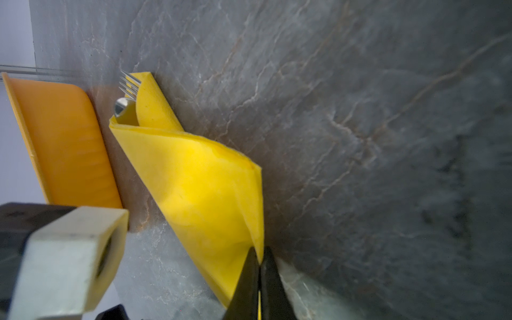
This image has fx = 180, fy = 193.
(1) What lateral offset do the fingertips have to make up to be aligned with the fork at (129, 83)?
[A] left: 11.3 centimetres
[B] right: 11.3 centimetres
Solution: [A] left: 11.3 centimetres
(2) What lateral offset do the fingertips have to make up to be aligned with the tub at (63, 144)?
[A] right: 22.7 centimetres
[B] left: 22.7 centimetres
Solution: [B] left: 22.7 centimetres
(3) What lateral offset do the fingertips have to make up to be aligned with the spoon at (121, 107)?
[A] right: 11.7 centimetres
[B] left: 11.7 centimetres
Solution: [B] left: 11.7 centimetres
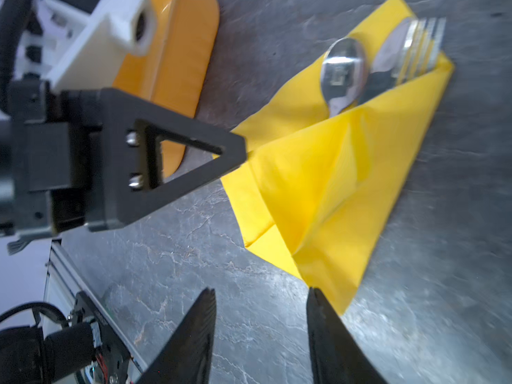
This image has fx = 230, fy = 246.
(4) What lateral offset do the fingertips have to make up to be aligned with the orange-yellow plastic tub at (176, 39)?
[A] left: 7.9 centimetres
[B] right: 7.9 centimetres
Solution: [A] left: 7.9 centimetres
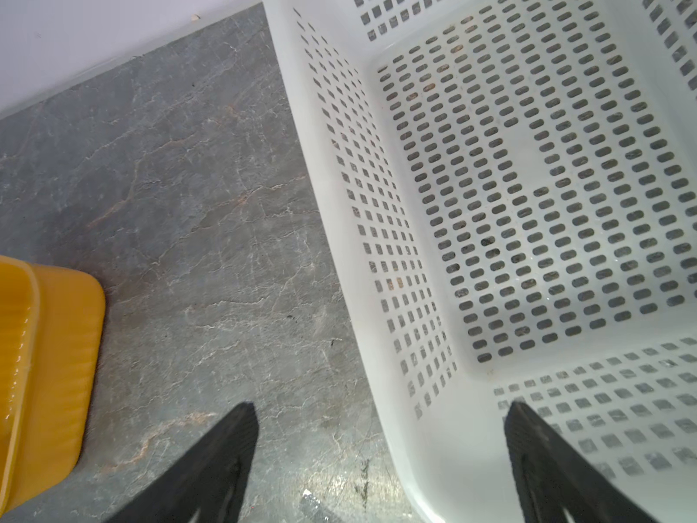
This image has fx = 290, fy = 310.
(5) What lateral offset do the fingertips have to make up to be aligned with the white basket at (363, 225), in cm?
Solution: Left: 0.7 centimetres
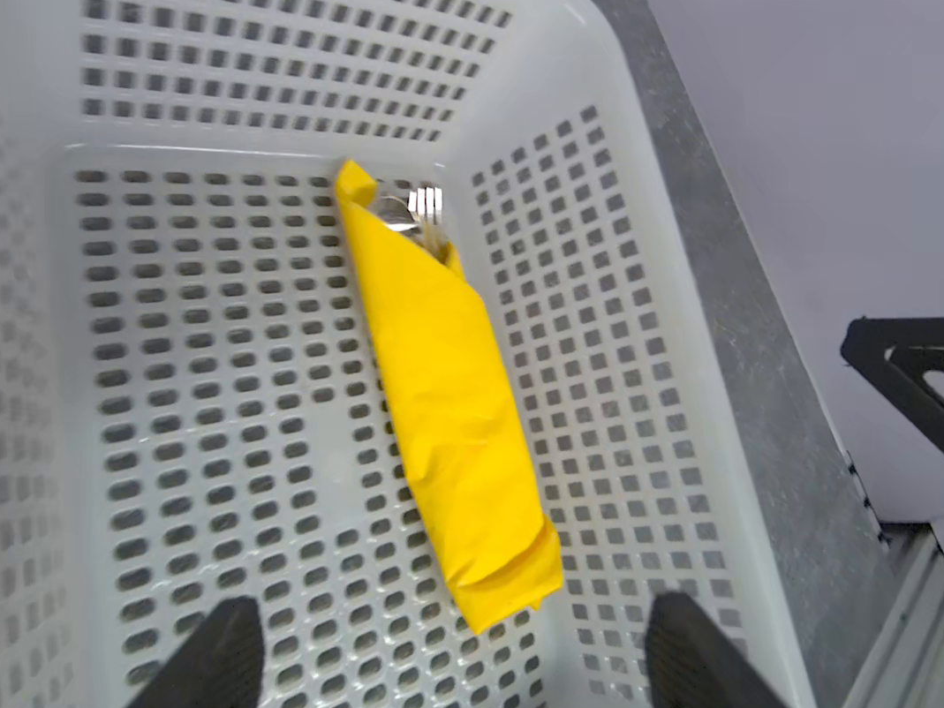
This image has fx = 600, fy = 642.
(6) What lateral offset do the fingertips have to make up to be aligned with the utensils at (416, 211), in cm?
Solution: Left: 1.0 centimetres
